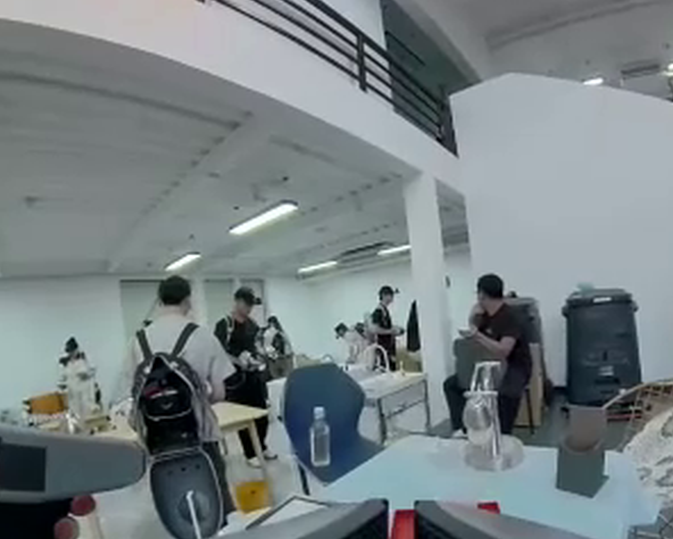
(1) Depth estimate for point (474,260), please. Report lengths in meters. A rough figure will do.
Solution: Close to 3.42 m.
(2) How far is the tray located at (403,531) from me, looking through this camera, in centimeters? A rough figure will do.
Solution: I'd say 48 cm.
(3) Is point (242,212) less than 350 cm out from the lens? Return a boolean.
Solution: False
